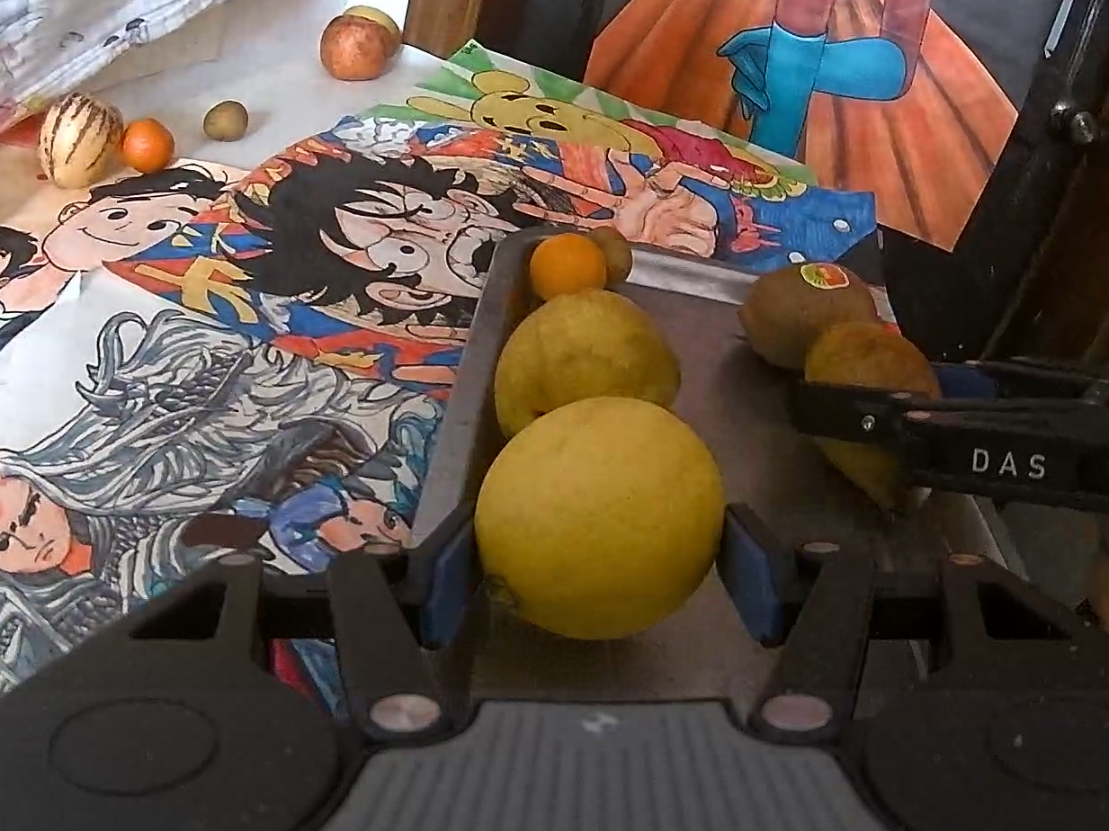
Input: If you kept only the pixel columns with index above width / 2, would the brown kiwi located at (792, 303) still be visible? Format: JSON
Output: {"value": "yes"}
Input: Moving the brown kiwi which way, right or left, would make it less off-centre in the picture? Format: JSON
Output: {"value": "left"}
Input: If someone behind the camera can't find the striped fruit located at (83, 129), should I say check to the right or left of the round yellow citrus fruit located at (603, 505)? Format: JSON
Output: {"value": "left"}
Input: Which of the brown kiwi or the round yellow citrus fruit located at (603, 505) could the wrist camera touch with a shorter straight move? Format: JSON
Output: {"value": "the round yellow citrus fruit"}
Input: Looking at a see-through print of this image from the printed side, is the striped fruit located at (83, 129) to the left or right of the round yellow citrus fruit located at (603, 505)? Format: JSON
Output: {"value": "left"}
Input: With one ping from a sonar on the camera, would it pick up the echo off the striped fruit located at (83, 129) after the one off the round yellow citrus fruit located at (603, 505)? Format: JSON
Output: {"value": "yes"}
